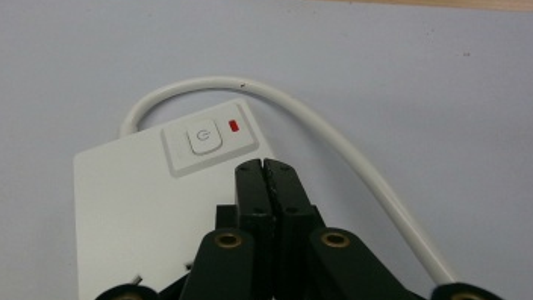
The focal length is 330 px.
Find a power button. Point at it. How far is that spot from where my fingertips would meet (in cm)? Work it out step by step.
Where the fingertips would meet: at (260, 184), depth ≈ 11.2 cm
Power button: at (205, 138), depth ≈ 14.0 cm
Ahead = object depth − fingertip depth = 14.0 − 11.2 = 2.8 cm
Right of the fingertips ≈ -2.1 cm
Down from the fingertips ≈ -1.8 cm
Total distance = √(ahead² + right² + down²) = √(2.8² + (-2.1)² + (-1.8)²) = 3.9 cm
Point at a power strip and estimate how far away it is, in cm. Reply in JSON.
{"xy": [155, 178], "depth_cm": 13.6}
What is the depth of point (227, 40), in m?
0.221
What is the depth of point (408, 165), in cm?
15.0
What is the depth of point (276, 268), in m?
0.079
